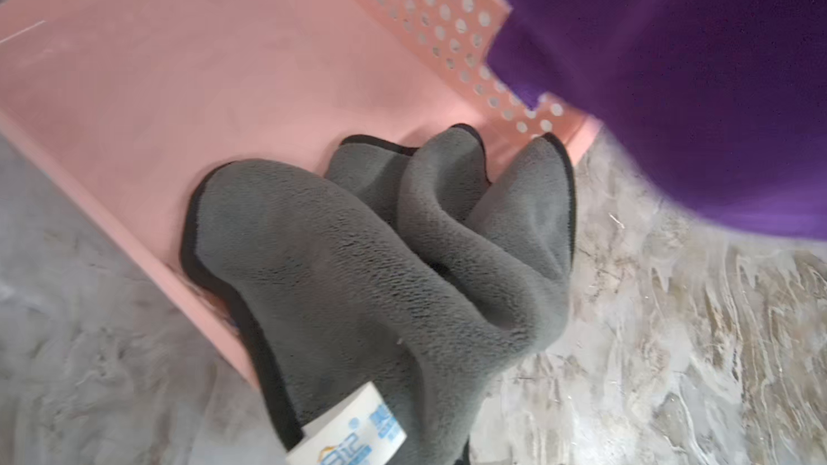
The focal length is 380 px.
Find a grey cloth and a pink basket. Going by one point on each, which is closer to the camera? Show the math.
Grey cloth: at (390, 271), depth ≈ 15.5 cm
Pink basket: at (155, 55), depth ≈ 25.4 cm
Comparison: 15.5 < 25.4
Closer: grey cloth
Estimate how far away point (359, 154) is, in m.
0.248
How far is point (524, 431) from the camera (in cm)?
24.7
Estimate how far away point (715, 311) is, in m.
0.314
